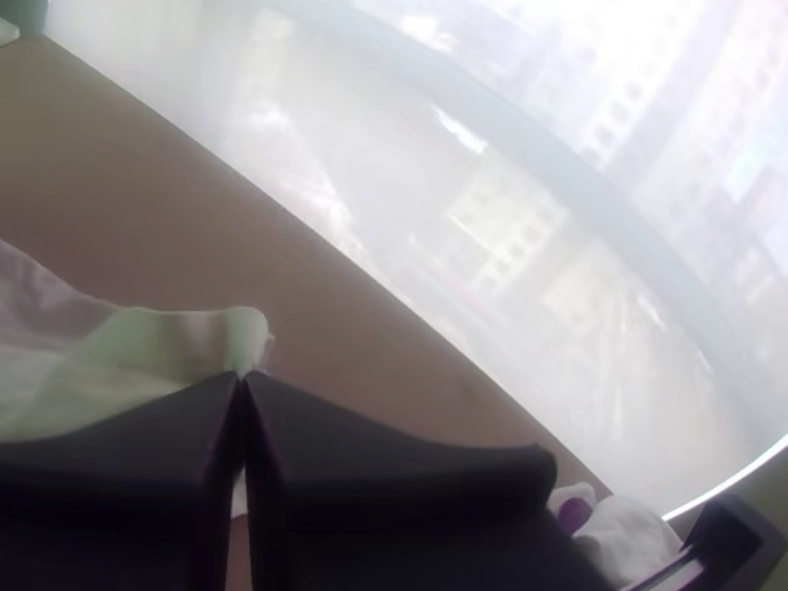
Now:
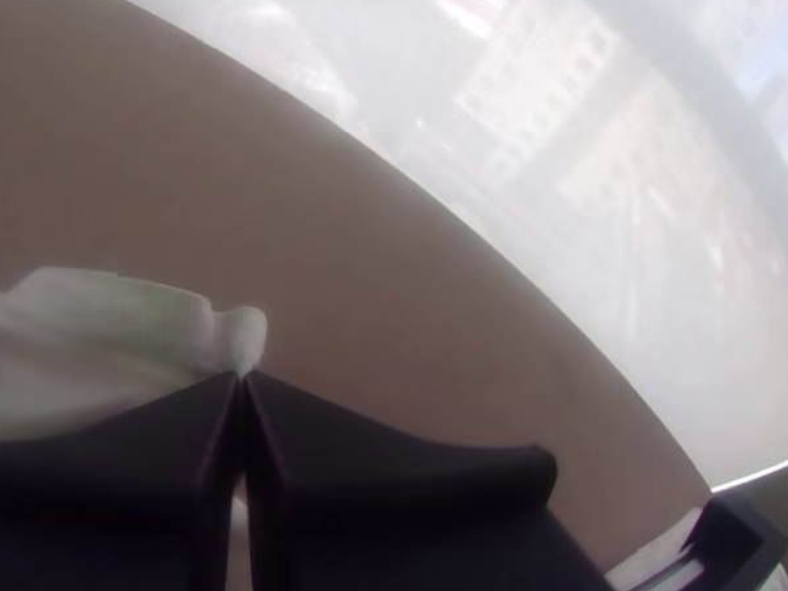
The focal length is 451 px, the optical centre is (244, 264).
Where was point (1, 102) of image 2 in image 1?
[160, 217]
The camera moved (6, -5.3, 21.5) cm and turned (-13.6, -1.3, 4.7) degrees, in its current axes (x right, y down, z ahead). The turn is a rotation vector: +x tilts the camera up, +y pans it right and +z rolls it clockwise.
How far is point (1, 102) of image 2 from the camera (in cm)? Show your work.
Match in image 1: (160, 217)
Lens distortion: too large to triangulate
Depth ≈ 23.0 cm
